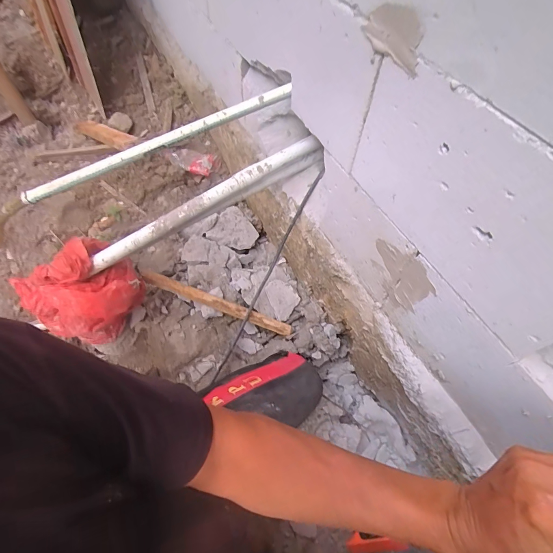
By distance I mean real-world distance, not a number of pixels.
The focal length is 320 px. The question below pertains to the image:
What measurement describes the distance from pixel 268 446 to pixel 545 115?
37.5 cm

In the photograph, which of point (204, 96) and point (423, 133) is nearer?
point (423, 133)

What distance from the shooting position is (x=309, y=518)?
0.289 meters

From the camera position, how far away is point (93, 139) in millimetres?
1226

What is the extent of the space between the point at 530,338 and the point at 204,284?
700mm

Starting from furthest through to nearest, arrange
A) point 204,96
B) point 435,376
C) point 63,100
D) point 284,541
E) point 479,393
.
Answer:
point 63,100 > point 204,96 > point 284,541 > point 435,376 > point 479,393

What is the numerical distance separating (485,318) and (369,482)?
0.245 metres

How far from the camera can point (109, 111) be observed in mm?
1374

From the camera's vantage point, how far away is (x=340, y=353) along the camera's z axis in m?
0.795

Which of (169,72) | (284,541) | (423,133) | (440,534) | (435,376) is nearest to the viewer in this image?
(440,534)

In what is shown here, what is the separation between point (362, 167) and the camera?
48.3 centimetres

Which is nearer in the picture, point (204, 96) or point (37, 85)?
point (204, 96)

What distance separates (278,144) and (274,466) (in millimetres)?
703

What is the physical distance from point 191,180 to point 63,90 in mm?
903

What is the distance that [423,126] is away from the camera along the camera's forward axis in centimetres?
35.8

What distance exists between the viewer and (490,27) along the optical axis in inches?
10.18

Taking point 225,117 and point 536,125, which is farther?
point 225,117

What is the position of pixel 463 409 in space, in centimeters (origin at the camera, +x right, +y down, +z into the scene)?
(30.0, 21.3, 50.7)

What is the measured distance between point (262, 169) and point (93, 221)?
65.2 cm

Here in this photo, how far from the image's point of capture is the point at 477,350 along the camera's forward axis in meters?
0.427

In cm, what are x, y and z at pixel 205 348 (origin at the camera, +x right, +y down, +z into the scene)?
(-18.1, 18.4, 79.9)

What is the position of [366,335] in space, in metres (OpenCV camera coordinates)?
(0.188, 0.123, 0.659)

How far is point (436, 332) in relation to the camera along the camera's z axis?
1.614 feet
